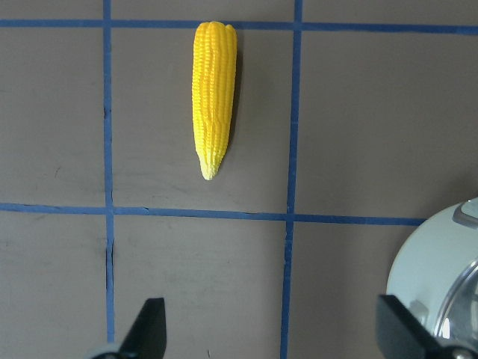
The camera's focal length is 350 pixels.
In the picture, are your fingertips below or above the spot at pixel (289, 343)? above
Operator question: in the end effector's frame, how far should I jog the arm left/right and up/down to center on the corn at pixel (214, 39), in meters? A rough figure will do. left by 0.04 m / up by 0.19 m
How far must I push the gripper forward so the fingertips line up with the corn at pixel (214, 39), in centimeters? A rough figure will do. 26 cm
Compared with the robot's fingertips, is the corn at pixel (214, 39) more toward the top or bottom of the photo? top
